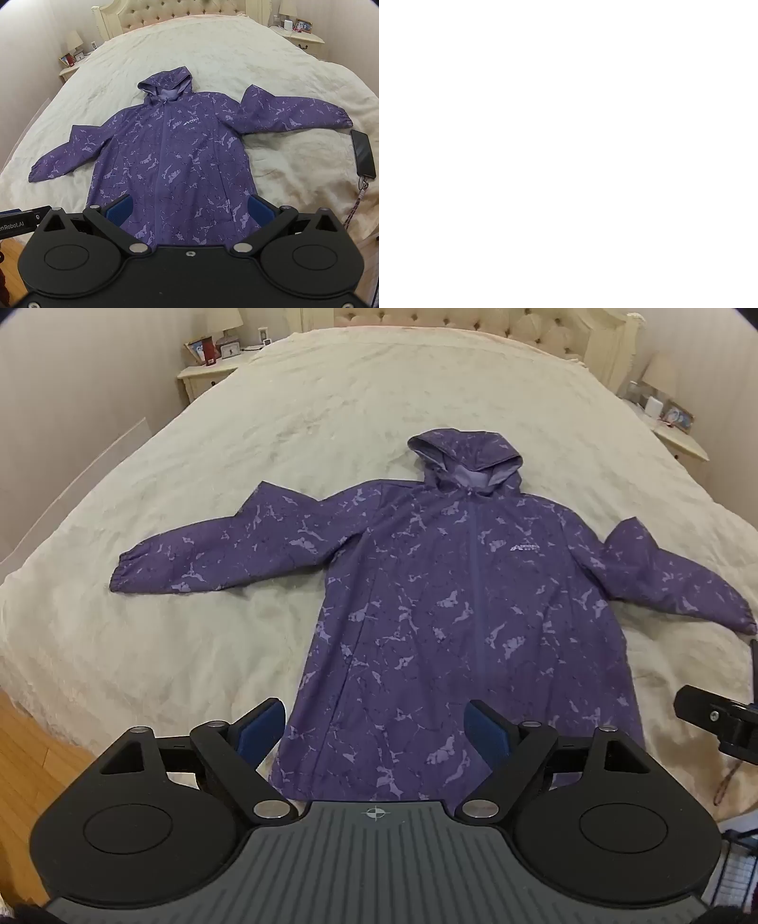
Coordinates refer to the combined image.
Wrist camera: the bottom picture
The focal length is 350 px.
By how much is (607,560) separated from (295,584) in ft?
1.621

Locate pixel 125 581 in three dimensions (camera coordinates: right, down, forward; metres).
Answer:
(-0.401, -0.071, 0.447)

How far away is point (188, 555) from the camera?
47.5 centimetres

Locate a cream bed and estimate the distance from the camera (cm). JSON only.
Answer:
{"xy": [332, 403], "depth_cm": 79.4}

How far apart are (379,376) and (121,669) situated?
1.042 metres

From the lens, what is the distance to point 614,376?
1.196m

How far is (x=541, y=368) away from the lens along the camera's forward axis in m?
1.070

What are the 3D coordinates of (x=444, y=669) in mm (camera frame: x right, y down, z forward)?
(76, 51, 415)

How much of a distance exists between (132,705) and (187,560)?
23.0 centimetres

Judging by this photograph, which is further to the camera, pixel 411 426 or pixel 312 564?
pixel 411 426

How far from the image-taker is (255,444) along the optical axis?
0.675 meters

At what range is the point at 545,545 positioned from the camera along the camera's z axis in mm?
532

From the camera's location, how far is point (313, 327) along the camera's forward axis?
125.5 cm

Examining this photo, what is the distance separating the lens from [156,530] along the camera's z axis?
52.0 centimetres

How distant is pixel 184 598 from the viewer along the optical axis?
0.453 m

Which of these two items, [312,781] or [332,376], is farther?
[332,376]

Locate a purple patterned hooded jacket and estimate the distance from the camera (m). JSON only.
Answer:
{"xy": [455, 610], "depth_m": 0.461}

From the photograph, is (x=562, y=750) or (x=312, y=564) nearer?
(x=562, y=750)

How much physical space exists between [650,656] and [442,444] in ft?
1.813
